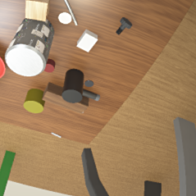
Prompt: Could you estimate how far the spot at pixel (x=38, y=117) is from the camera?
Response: roughly 0.654 m

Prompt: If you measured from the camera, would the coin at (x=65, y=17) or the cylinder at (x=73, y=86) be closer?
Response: the coin

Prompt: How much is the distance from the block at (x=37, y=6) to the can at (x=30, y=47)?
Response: roughly 0.080 m

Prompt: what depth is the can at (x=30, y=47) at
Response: roughly 0.305 m

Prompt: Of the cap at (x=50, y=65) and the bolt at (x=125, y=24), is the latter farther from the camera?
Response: no

